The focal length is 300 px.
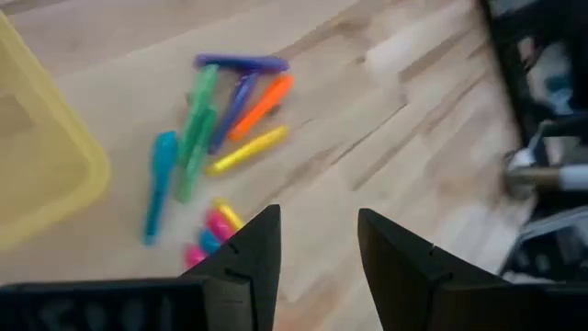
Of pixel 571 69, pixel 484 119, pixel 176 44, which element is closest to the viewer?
pixel 176 44

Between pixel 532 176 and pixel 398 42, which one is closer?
pixel 398 42

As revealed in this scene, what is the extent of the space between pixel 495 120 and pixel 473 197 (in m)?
0.16

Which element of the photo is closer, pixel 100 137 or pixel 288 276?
pixel 100 137

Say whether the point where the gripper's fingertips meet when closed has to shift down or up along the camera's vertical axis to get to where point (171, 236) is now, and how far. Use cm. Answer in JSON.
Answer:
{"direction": "down", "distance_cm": 3.5}

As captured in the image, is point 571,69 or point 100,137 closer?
point 100,137

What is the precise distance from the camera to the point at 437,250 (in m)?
0.07

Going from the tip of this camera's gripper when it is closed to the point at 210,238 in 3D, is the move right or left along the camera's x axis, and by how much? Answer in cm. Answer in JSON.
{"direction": "left", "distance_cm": 8.1}

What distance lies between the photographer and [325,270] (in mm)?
318

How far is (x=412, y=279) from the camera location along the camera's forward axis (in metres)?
0.07

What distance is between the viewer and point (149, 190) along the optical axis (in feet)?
0.75

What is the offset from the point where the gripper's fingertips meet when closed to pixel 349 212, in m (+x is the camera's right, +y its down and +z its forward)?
(0.050, 0.032, 0.229)

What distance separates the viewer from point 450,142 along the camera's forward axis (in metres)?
0.46

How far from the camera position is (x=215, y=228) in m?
0.25

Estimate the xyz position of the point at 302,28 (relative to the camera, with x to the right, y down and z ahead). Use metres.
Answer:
(0.006, -0.147, 0.310)

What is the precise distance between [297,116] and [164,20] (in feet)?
0.47

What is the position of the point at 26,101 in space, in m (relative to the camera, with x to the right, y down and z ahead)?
(-0.174, -0.043, 0.190)

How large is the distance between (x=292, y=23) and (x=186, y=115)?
14.9 cm

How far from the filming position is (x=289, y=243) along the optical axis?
295mm

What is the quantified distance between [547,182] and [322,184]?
460 mm

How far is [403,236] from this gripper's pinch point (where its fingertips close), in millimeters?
35

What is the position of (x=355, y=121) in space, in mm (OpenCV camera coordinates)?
(68, -54, 347)

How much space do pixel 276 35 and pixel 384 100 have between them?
6.38 inches

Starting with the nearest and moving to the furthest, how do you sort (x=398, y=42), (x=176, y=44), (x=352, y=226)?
(x=176, y=44) < (x=352, y=226) < (x=398, y=42)

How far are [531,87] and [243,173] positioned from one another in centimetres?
59.1

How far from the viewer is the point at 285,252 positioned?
0.29 meters

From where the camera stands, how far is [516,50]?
0.53m
